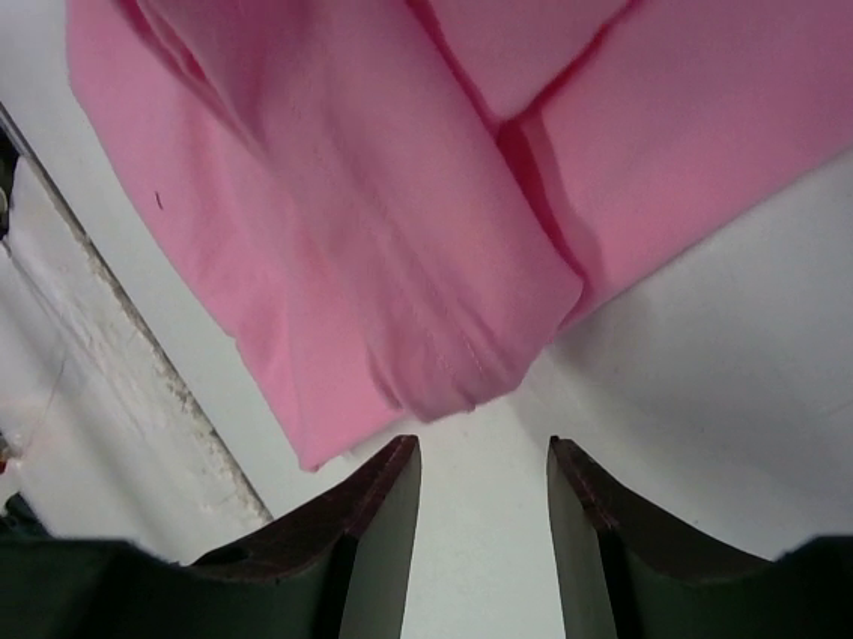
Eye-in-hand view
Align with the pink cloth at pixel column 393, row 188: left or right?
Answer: left
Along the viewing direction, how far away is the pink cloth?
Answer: 14.7 centimetres
